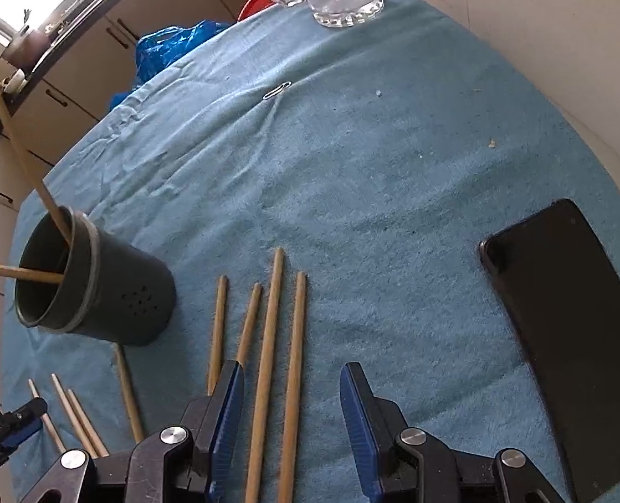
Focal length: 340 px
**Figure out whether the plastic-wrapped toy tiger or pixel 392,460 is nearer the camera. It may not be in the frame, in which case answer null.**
null

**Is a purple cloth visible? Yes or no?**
no

